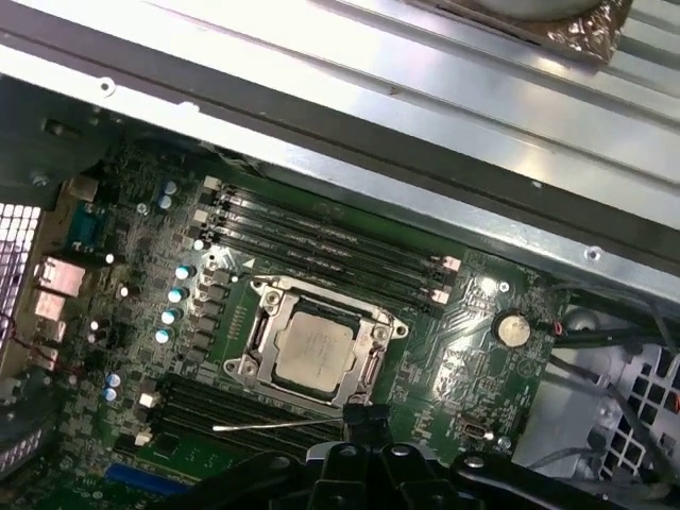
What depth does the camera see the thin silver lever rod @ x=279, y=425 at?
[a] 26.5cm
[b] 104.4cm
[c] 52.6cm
a
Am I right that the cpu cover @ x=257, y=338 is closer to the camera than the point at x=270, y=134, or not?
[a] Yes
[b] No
b
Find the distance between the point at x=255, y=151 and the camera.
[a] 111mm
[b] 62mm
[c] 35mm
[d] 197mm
a
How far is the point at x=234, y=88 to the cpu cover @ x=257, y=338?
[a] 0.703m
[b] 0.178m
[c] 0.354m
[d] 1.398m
b
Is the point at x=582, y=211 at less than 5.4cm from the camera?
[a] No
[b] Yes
a
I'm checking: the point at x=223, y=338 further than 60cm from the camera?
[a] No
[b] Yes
a
